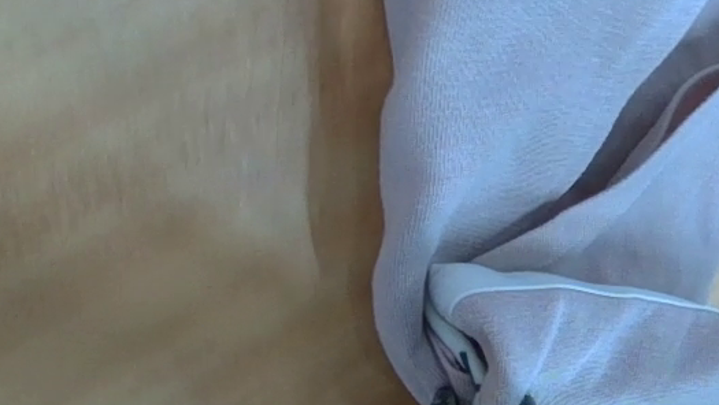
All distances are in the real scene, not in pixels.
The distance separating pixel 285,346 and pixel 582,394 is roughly 5.1 centimetres.
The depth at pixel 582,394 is 14.7 centimetres.
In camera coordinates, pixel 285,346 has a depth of 14.2 centimetres.
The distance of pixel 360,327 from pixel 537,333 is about 3.0 centimetres.
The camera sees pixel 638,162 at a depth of 15.2 centimetres.
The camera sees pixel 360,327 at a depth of 14.8 centimetres.
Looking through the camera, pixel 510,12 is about 12.9 centimetres away.
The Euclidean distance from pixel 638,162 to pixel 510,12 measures 4.1 centimetres.
